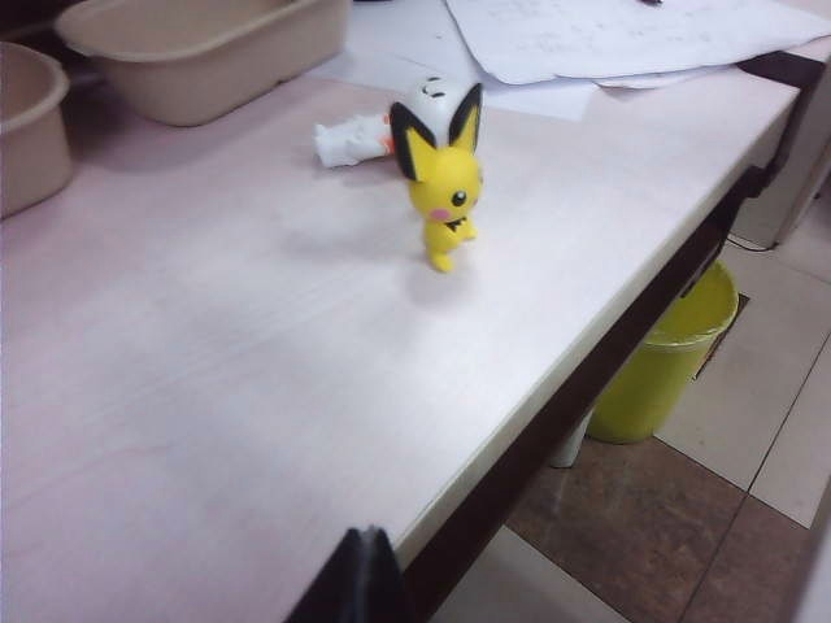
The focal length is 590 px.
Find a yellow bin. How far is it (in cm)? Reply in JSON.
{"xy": [639, 399], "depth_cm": 88.8}
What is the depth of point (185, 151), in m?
0.322
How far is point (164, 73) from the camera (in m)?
0.303
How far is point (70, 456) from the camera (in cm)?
19.7
